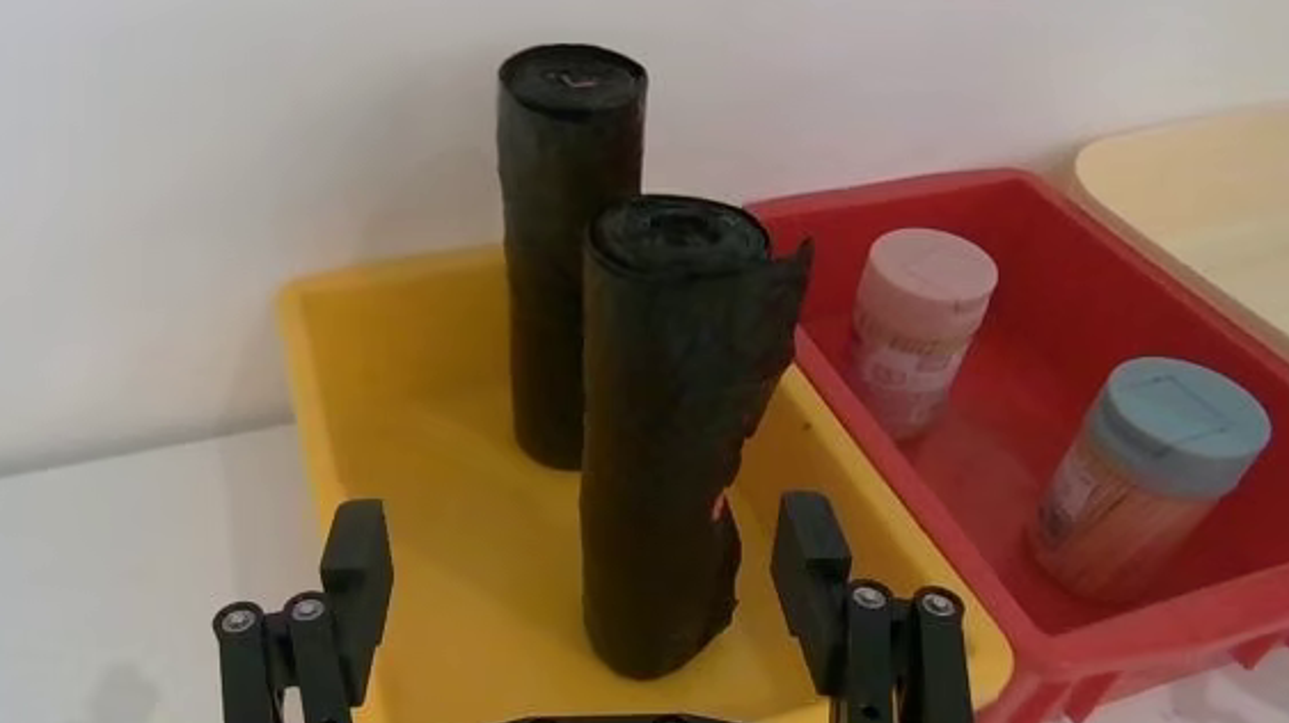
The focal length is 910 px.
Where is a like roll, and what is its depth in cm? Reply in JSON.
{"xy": [559, 243], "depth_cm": 29.3}
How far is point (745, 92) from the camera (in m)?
0.373
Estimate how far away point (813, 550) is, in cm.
15.9
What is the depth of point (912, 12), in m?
0.378
